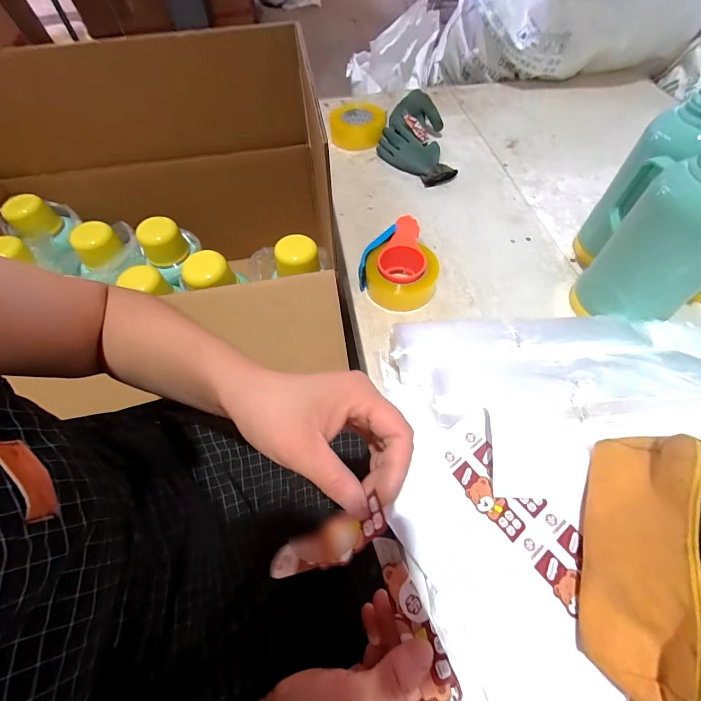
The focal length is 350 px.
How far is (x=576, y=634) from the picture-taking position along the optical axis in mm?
324

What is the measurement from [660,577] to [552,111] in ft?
3.523

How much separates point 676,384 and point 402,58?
1098mm

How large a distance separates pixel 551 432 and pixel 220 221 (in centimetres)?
90.6

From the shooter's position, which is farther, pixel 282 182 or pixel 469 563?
pixel 282 182

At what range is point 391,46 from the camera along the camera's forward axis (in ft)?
3.324

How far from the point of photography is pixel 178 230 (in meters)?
0.734

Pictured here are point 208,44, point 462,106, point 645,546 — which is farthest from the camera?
point 462,106

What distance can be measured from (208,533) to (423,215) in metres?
0.662

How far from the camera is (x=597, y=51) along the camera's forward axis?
90.7 cm

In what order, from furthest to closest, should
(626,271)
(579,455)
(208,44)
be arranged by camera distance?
(208,44), (626,271), (579,455)

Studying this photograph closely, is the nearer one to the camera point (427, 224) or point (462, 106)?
point (427, 224)

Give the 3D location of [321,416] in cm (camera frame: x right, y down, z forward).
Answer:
(-1.8, 4.1, 21.9)

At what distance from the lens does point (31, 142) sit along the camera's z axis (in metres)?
0.739

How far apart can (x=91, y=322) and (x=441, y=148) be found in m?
0.825

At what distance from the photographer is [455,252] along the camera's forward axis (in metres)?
0.658

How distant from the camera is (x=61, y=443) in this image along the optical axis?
246 mm

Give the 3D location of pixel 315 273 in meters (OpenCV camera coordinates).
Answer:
(-0.056, -0.125, 0.571)

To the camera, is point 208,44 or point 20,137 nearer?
point 208,44

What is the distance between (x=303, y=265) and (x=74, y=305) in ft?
1.246

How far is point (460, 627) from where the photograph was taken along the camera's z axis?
0.348 meters

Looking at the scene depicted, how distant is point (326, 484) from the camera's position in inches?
8.51

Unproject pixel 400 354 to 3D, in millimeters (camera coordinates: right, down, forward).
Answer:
(70, 6, 488)
